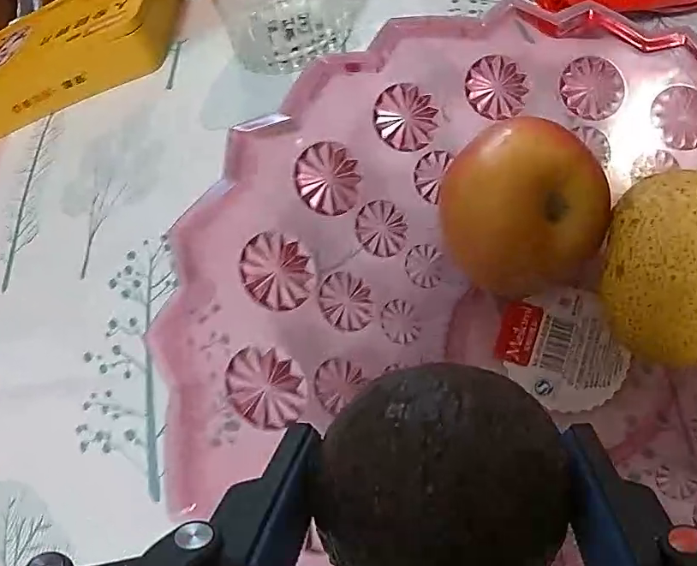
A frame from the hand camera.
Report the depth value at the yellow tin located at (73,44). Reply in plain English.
The distance between the lens and the yellow tin located at (73,44) is 30.6 cm.
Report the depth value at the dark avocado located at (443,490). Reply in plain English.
The distance between the lens and the dark avocado located at (443,490) is 8.2 cm.
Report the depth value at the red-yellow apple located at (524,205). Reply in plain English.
The distance between the lens and the red-yellow apple located at (524,205) is 16.5 cm.
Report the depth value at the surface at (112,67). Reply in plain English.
The distance between the lens and the surface at (112,67) is 32.6 cm.
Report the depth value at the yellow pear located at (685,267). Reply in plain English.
The distance between the lens and the yellow pear located at (685,267) is 13.8 cm.
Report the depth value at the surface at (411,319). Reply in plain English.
The distance between the lens and the surface at (411,319) is 20.9 cm.
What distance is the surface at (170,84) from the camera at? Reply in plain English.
Along the camera's viewing axis, the surface at (170,84) is 32.6 cm out.
